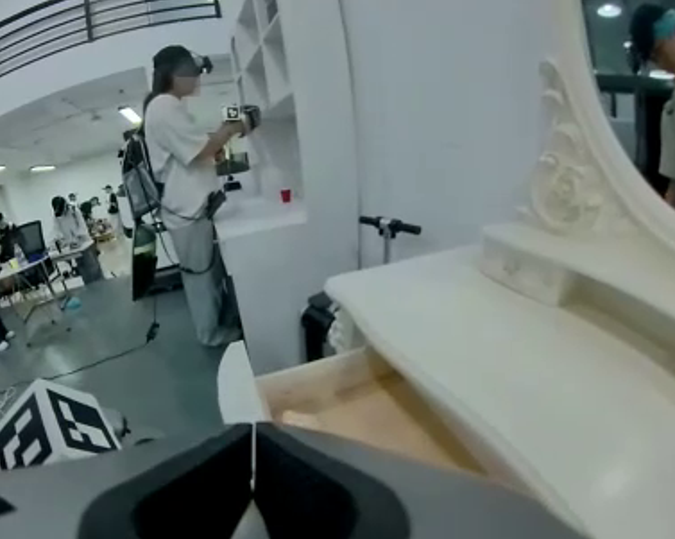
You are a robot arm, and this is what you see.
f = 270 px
[request] The surface at (24, 174) is how far from the surface at (328, 369)?
[reply] roughly 544.4 cm
[request] The surface at (178, 335) is how far from the surface at (59, 68)?
[reply] roughly 325.3 cm
[request] The surface at (337, 142) is how far from the surface at (382, 187)?
[reply] roughly 24.9 cm
